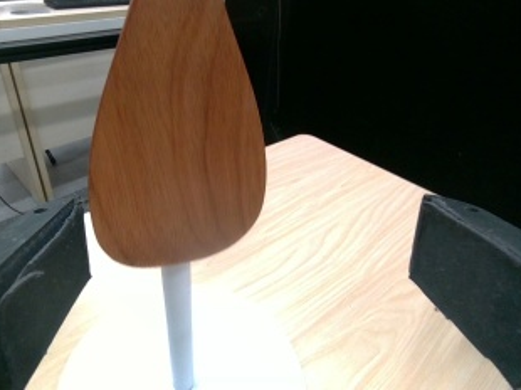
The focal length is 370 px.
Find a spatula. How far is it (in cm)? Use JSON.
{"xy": [177, 130], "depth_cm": 13.7}
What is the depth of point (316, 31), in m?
1.45
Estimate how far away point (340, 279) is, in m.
0.43
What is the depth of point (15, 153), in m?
1.40
